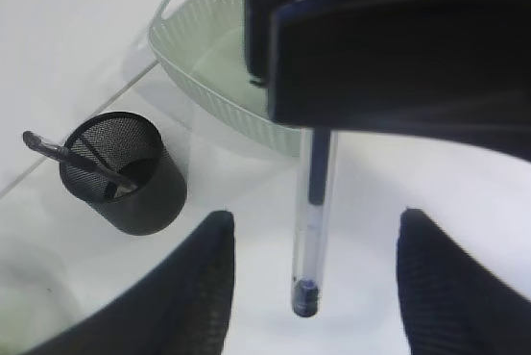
Are my fingertips within 80 cm of the pen holder at pixel 124,173? yes
